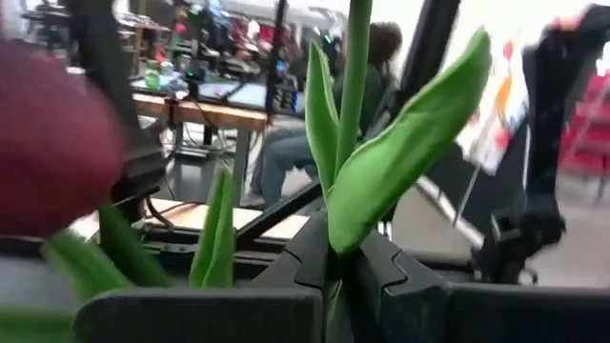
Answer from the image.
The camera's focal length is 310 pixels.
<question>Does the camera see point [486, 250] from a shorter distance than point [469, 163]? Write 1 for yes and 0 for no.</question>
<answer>1</answer>
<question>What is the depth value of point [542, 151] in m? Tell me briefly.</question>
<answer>0.44 m from the camera.</answer>
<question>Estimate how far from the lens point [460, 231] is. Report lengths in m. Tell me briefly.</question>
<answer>Maybe 2.69 m.</answer>
